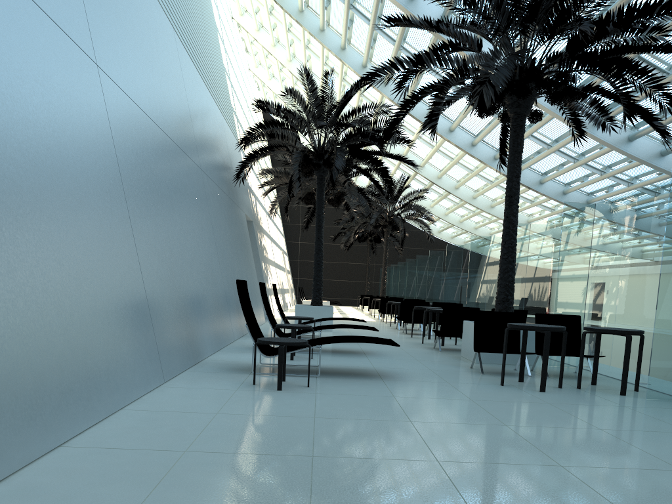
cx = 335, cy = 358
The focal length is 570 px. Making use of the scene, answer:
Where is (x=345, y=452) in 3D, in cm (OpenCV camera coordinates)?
(6, 63, 385)

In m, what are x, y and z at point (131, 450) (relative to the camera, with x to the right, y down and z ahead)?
(-1.31, 0.59, 3.66)

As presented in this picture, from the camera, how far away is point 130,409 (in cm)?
481

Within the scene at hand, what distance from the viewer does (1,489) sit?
290cm

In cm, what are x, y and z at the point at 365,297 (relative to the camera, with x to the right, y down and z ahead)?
(157, -328, 3085)

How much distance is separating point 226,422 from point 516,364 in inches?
216

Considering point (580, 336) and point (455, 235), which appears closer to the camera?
point (580, 336)

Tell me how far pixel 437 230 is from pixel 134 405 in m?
36.4

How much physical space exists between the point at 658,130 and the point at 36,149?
31.1 feet

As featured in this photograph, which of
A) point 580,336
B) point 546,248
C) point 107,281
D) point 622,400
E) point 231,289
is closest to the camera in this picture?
point 107,281

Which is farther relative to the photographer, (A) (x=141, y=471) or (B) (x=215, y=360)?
(B) (x=215, y=360)

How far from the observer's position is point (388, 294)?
3467 centimetres

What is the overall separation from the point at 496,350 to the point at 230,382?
4199 millimetres

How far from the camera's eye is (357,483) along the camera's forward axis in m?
3.23

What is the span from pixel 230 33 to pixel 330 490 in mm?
25009

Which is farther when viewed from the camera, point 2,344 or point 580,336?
point 580,336

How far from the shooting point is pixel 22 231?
368 cm

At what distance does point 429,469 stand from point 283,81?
3127 centimetres

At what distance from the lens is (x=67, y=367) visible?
13.0 feet

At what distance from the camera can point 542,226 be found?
11.3m

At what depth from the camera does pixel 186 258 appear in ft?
26.8

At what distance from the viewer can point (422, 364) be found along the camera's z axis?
29.1 feet

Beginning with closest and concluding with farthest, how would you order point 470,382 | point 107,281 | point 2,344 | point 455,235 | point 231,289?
point 2,344 < point 107,281 < point 470,382 < point 231,289 < point 455,235
